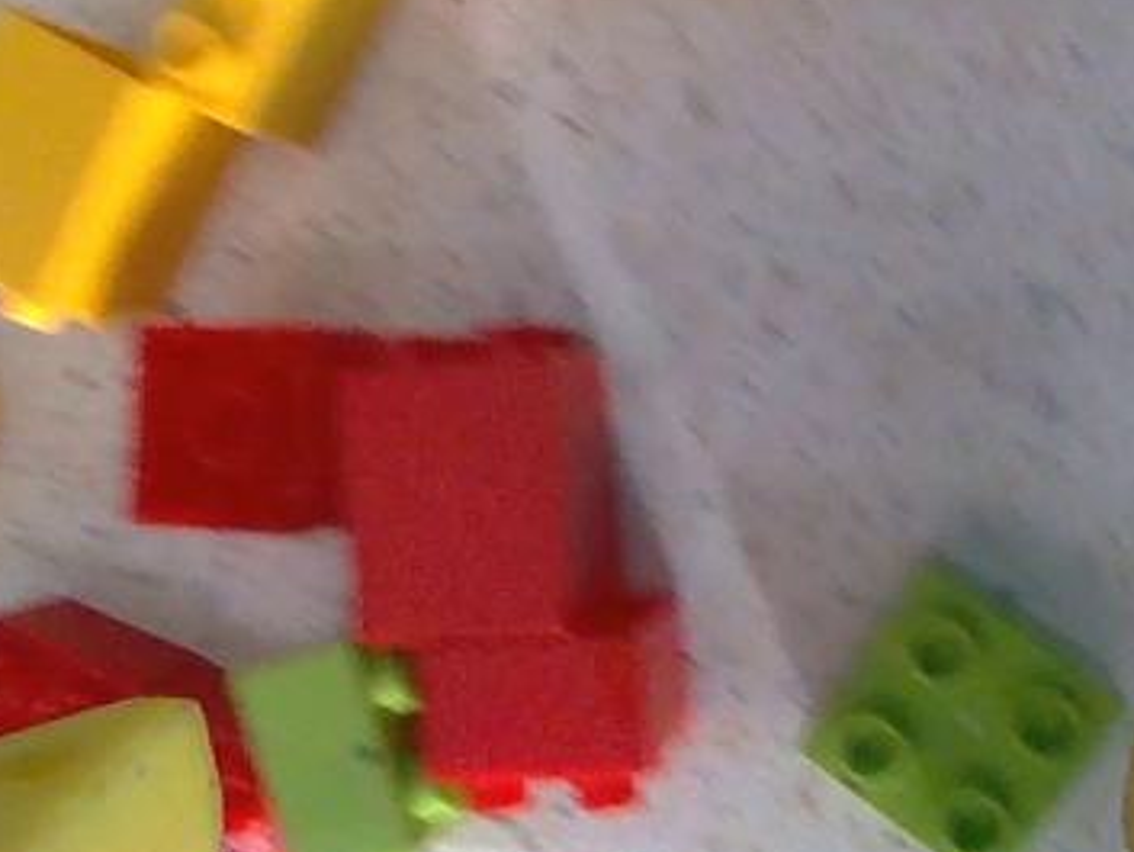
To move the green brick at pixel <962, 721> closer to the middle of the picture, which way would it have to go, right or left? left
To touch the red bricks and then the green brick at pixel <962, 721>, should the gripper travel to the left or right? right
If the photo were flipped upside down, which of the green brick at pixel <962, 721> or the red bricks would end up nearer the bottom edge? the red bricks
